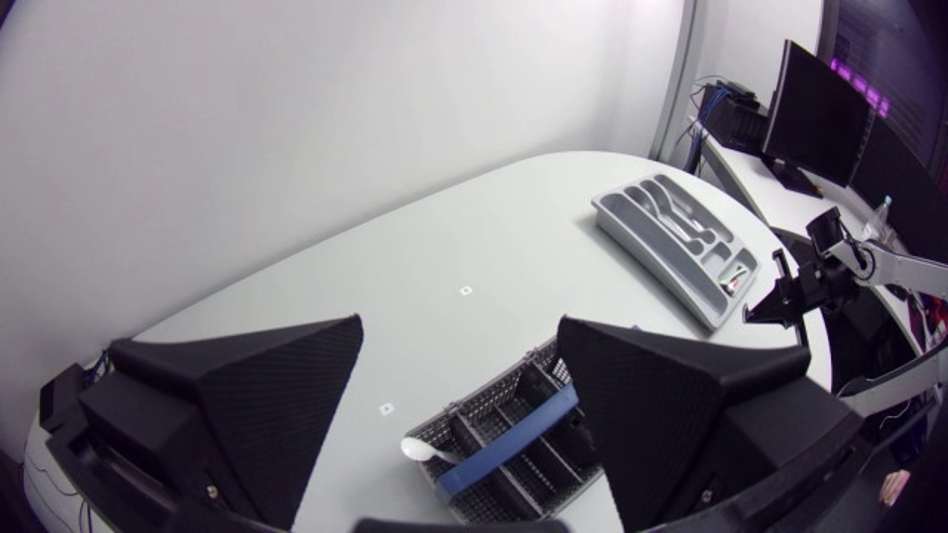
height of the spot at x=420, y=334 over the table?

Roughly 0.0 cm.

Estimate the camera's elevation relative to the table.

Roughly 44.5 cm.

